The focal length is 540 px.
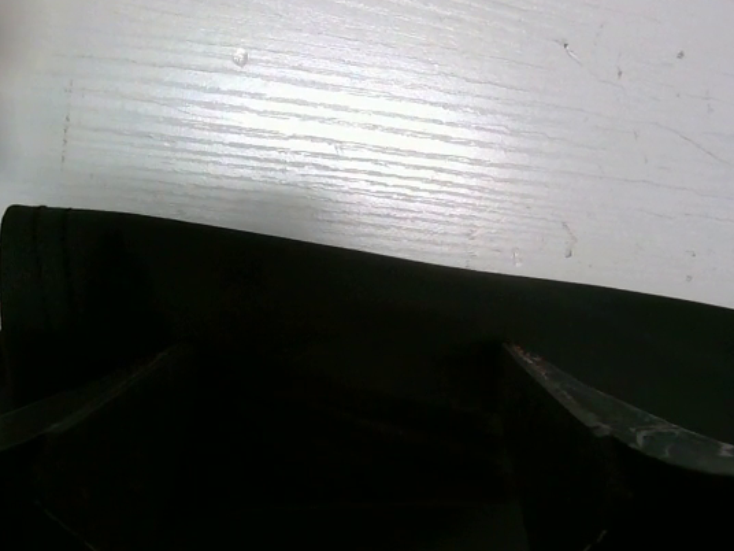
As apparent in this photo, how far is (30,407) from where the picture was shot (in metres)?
0.095

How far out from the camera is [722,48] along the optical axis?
0.165 meters

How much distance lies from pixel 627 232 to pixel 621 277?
0.014m

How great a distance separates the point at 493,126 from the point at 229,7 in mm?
79

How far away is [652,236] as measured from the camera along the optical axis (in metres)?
0.170

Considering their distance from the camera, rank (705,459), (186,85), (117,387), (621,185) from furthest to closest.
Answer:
(621,185), (186,85), (117,387), (705,459)

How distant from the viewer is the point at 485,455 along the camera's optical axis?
0.544 feet

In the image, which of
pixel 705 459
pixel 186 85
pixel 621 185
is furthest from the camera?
pixel 621 185

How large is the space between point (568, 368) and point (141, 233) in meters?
0.133

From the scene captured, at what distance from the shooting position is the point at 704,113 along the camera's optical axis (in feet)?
0.549

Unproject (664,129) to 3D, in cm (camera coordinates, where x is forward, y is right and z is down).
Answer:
(16.6, 9.1, -4.5)

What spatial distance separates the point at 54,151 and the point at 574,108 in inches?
5.74

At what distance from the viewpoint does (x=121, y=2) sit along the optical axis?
5.43 inches

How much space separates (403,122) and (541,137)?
0.042 m

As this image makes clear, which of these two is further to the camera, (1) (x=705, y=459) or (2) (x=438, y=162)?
(2) (x=438, y=162)

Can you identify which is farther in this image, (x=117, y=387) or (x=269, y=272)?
(x=269, y=272)

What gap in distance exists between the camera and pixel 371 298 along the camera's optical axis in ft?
0.509

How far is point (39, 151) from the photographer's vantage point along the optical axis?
5.49 inches

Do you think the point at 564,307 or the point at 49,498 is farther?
the point at 564,307

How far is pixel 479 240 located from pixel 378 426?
0.207 ft

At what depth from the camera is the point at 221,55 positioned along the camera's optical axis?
14.3 centimetres

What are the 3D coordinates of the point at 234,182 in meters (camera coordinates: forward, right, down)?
(0.148, -0.036, -0.025)

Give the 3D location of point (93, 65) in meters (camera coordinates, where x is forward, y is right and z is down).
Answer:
(0.139, -0.070, -0.054)
